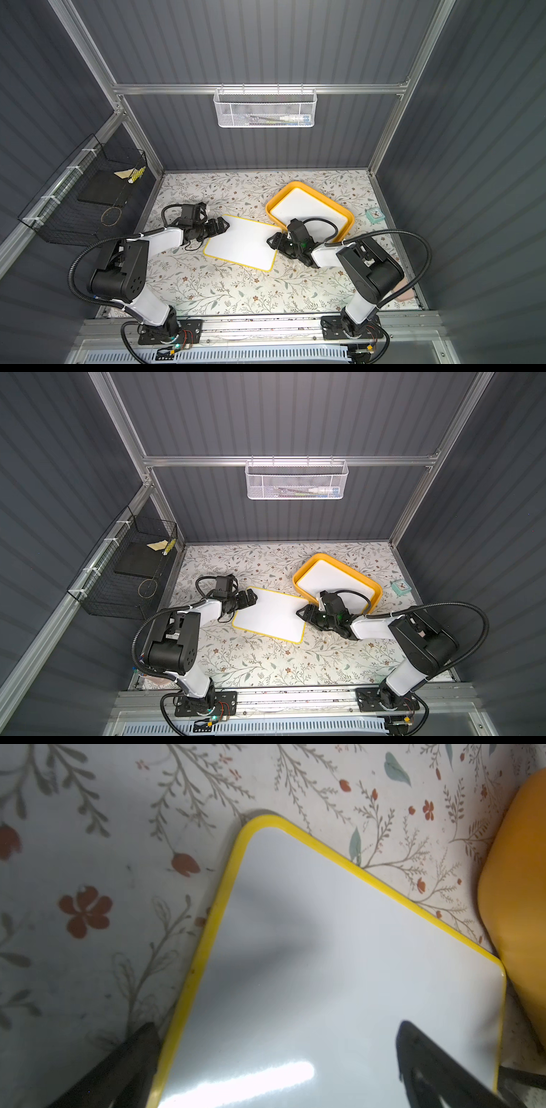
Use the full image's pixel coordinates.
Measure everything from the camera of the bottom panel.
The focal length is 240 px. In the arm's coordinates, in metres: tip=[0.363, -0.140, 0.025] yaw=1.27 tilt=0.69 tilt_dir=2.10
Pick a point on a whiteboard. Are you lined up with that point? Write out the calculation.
Whiteboard: pixel (322, 961)
Spot straight below the gripper: (250, 1010)
Offset right in the picture ≈ 0.044 m
Offset up in the picture ≈ 0.018 m
Picture right, in the arm's axes = (cos(yaw), sin(yaw)) = (cos(1.27), sin(1.27)) = (0.296, 0.955)
Picture up, in the arm's axes = (-sin(yaw), cos(yaw)) = (-0.955, 0.296)
Move = offset right × picture right + offset up × picture up = 0.044 × (0.296, 0.955) + 0.018 × (-0.955, 0.296) = (-0.004, 0.047) m
Target = tip + move = (0.363, -0.140) + (-0.004, 0.047) = (0.359, -0.093) m
Distance to move = √((-0.004)² + 0.047²) = 0.047 m
Lined up (within 0.02 m)? 0.047 ≥ 0.02, so no
